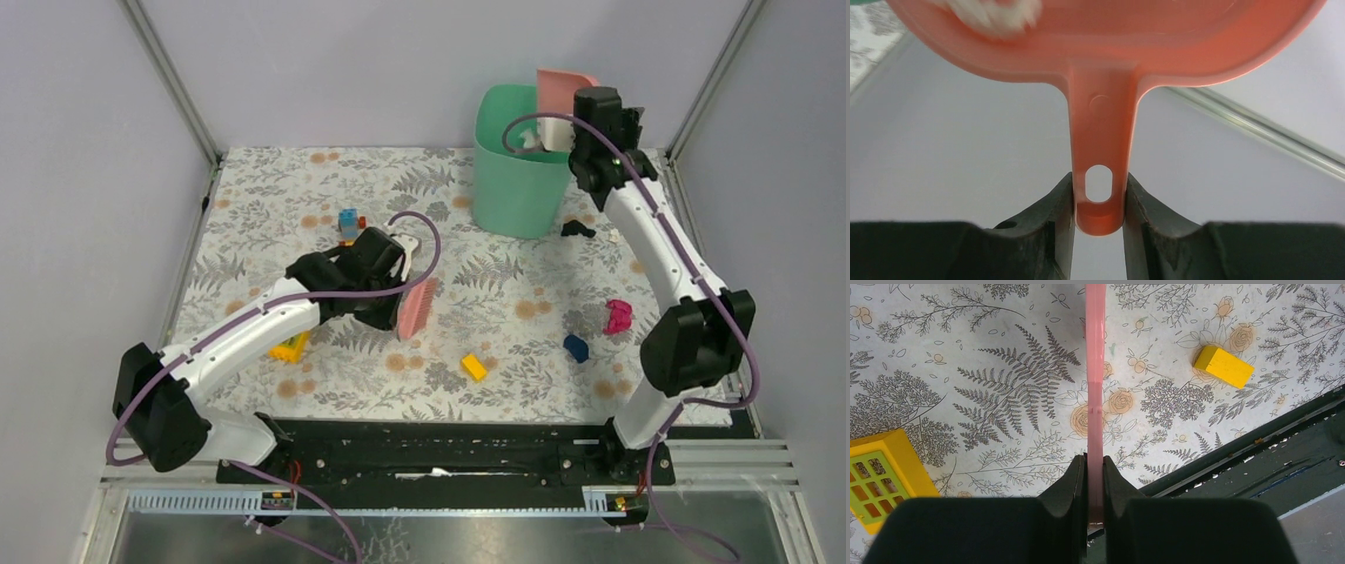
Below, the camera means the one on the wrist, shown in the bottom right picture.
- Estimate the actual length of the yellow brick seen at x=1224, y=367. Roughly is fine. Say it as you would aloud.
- two inches
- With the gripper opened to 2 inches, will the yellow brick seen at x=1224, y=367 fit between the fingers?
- yep
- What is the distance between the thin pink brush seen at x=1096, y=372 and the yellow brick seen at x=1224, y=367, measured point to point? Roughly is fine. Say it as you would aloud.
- seven inches
